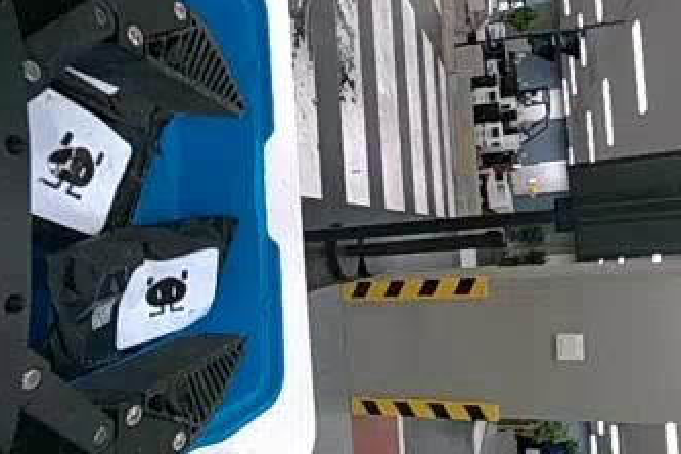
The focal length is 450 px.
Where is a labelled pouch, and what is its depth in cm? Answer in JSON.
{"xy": [133, 281], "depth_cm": 24.1}
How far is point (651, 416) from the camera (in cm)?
202.5
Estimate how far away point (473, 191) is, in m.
7.649
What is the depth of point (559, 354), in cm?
214.6
